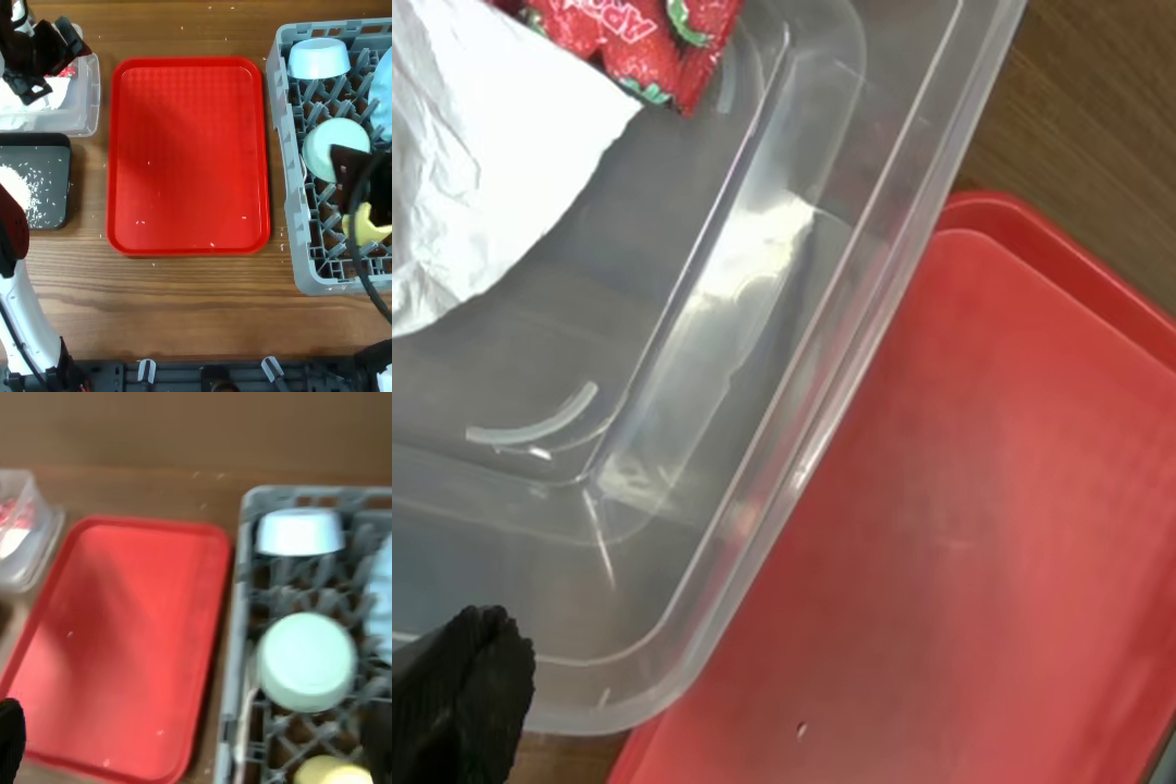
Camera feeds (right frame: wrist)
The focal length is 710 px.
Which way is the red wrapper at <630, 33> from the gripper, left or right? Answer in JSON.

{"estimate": "left"}

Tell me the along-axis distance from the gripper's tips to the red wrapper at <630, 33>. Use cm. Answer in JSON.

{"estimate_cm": 13.4}

